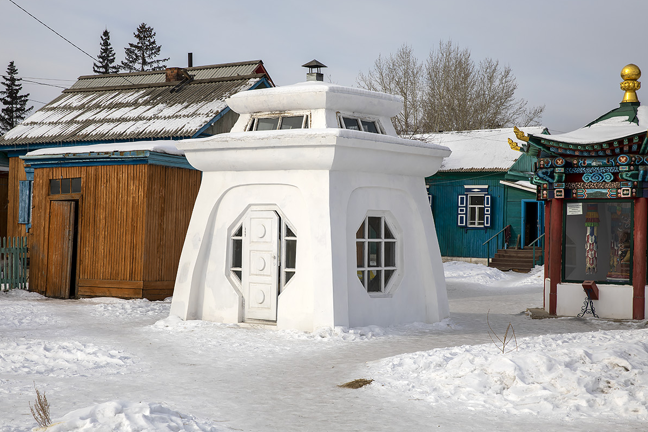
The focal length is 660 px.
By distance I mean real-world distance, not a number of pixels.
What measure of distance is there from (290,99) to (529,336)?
547 centimetres

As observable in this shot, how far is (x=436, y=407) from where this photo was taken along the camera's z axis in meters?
6.28

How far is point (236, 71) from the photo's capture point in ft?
71.5

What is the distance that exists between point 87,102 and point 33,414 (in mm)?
18092

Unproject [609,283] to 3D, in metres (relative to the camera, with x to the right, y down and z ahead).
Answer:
(5.57, 1.31, 12.87)

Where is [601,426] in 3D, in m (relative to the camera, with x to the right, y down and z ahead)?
(2.38, 1.81, 5.69)

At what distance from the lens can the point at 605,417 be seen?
19.5ft

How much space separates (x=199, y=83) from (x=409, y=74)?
16.4 meters

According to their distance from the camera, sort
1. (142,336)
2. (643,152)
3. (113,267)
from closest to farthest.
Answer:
1. (142,336)
2. (643,152)
3. (113,267)

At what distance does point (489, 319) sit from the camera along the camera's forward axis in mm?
12637

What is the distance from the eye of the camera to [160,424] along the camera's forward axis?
5.01 metres

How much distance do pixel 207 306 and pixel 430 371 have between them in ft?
17.0

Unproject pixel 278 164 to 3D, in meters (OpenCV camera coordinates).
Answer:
(-0.75, -0.85, 10.74)

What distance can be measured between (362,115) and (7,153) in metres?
15.0

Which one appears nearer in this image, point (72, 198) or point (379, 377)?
point (379, 377)

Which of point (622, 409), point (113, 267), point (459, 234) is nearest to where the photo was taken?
point (622, 409)

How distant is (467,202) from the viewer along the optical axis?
2681 cm

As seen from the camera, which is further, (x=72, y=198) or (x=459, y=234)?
(x=459, y=234)

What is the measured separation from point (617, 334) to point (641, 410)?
156 inches

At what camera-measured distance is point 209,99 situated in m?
19.3

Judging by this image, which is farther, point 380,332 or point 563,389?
point 380,332

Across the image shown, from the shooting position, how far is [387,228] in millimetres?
11511

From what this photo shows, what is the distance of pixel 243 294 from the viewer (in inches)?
440
